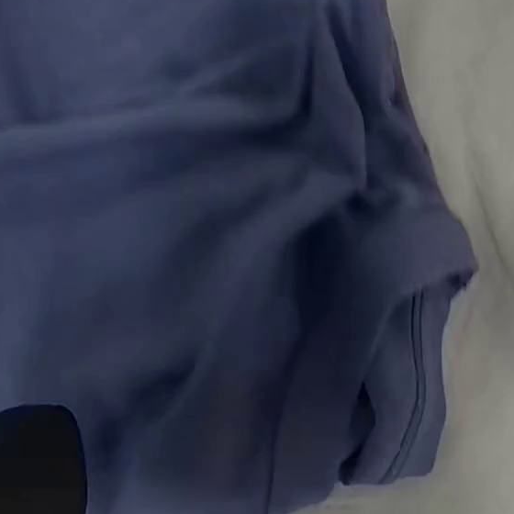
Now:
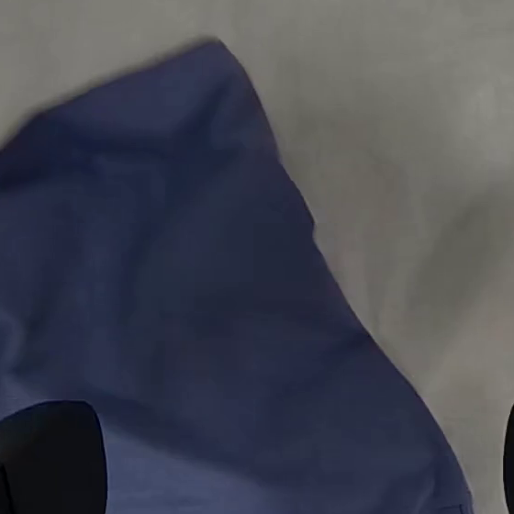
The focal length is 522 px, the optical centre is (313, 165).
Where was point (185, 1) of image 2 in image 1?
out of view
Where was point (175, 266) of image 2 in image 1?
out of view
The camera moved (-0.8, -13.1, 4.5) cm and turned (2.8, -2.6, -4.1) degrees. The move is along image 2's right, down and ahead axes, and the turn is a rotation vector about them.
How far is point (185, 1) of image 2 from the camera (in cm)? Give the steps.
Match in image 1: out of view, so can't triangulate
Depth by eye: about 23.3 cm
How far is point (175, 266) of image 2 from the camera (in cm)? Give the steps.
Match in image 1: out of view, so can't triangulate
Depth by eye: about 16.3 cm
